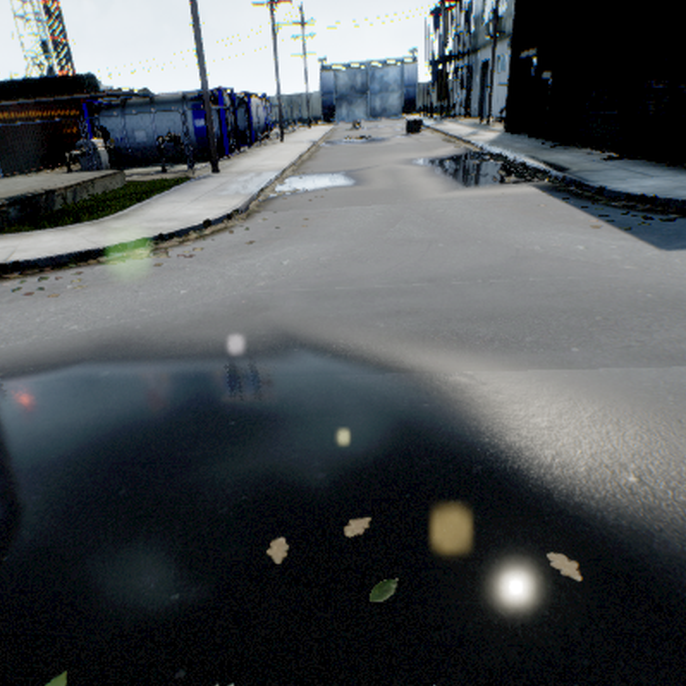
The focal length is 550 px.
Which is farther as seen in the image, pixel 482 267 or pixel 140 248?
pixel 140 248

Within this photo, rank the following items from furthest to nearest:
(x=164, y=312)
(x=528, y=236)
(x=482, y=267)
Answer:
(x=528, y=236)
(x=482, y=267)
(x=164, y=312)

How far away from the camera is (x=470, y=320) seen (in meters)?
5.92

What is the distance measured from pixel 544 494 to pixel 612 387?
1.59 metres

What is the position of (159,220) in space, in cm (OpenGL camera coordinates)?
(-394, 256, -1170)

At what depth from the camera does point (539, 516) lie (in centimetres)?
306

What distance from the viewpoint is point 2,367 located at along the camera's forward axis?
532 centimetres

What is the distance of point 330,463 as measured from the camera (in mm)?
3589

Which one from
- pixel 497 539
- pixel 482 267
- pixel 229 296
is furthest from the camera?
pixel 482 267

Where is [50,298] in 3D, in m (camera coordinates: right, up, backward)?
(-4.12, 0.62, -7.50)

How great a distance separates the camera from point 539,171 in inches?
624

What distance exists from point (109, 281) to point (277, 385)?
4.78 m

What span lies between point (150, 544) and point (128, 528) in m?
0.22

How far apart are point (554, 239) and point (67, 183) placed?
13259 millimetres

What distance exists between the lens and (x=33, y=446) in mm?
3901

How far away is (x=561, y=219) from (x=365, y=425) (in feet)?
25.6

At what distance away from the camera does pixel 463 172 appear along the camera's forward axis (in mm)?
17392

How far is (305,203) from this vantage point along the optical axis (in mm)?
13892

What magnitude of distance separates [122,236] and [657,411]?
9.31m

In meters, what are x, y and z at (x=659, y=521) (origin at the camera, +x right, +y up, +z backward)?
(1.68, -0.97, -3.01)

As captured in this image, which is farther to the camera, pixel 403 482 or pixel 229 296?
pixel 229 296

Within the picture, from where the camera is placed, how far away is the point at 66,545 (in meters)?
2.90

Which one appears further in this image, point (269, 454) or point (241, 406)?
point (241, 406)
